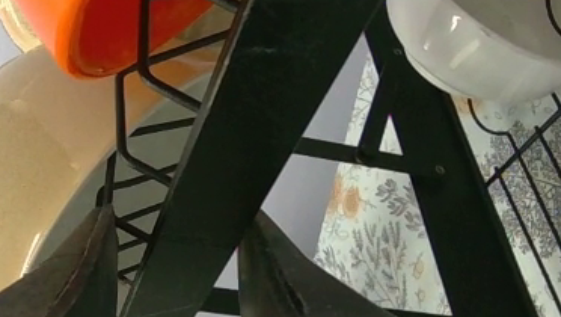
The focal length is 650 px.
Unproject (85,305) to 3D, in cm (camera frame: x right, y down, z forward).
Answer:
(-3.1, 2.3, 10.1)

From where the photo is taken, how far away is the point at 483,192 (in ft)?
1.278

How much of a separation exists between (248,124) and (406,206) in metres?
0.420

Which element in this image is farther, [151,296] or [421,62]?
[421,62]

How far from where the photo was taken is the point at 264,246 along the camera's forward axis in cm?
11.8

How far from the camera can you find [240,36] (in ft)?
0.300

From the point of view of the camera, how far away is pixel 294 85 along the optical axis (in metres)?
0.100

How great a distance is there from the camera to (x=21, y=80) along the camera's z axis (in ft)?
0.576

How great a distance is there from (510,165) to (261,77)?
343 mm

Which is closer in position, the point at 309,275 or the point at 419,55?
the point at 309,275

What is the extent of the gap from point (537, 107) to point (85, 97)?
0.302 m

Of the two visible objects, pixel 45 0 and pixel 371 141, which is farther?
pixel 371 141

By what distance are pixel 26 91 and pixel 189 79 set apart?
5.5 centimetres

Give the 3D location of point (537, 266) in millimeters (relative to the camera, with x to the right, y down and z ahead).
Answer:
(139, 59, 382)

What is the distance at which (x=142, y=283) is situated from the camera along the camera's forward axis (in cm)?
14.5

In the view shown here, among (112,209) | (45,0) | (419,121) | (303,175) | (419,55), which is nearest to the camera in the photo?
(45,0)

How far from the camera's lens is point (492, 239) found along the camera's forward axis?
36.7 cm

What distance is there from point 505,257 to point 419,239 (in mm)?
127

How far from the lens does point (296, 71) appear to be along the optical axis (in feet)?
0.320

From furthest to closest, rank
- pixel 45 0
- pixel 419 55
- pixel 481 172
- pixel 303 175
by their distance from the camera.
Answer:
pixel 303 175
pixel 481 172
pixel 419 55
pixel 45 0

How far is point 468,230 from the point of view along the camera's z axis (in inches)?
14.38

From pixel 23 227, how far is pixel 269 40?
10.3 cm

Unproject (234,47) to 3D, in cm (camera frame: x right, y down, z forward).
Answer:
(-0.7, -1.6, 9.3)
